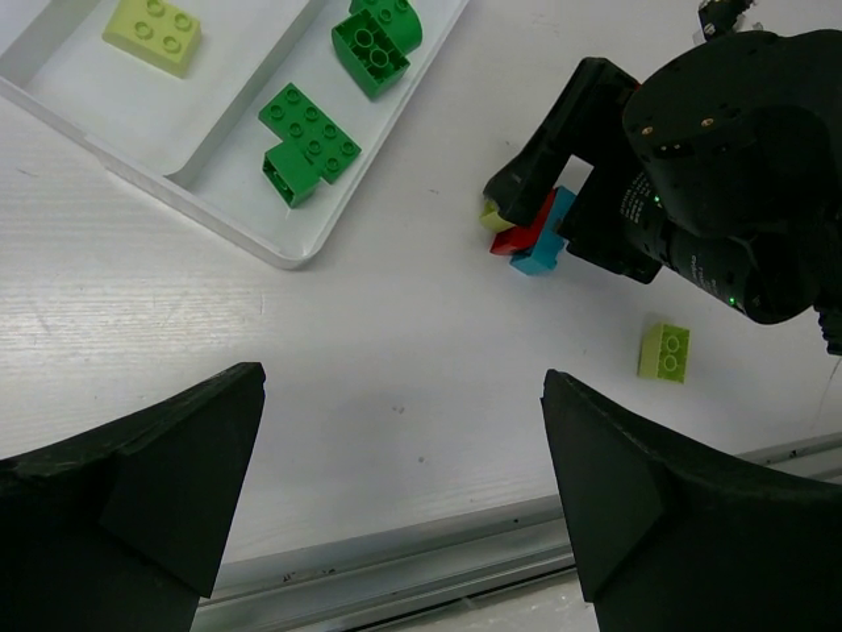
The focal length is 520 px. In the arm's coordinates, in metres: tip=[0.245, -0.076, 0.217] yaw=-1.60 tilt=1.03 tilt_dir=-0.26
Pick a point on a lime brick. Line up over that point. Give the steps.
Lime brick: pixel (665, 352)
Going straight down, the gripper lands at: (301, 375)
Offset right in the picture ≈ 0.293 m
Offset up in the picture ≈ 0.022 m
Picture right, in the arm's axes = (cos(yaw), sin(yaw)) = (cos(-1.60), sin(-1.60)) = (-0.029, -1.000)
Picture up, in the arm's axes = (-sin(yaw), cos(yaw)) = (1.000, -0.029)
Move = offset right × picture right + offset up × picture up = 0.293 × (-0.029, -1.000) + 0.022 × (1.000, -0.029) = (0.014, -0.294) m
Target = tip + move = (0.245, -0.076) + (0.014, -0.294) = (0.259, -0.370) m
Length of the move = √(0.014² + (-0.294)²) = 0.294 m
Lined up before moving (within 0.02 m)? 0.294 ≥ 0.02, so no
